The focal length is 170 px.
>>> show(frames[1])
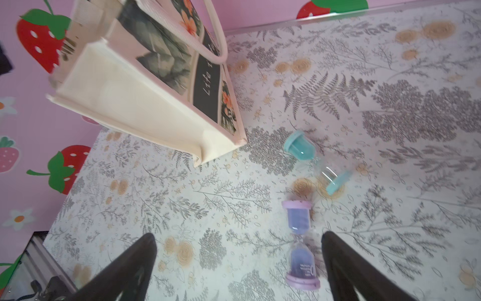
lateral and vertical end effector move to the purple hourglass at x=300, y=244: 9 cm to the right; 13 cm down
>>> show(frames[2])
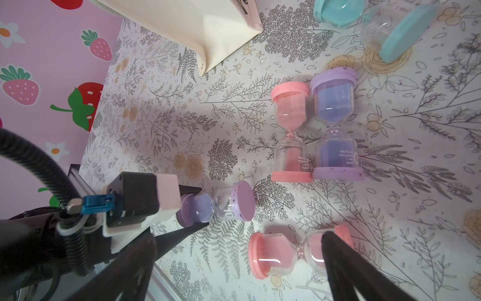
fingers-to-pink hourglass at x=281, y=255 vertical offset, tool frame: 8 cm down
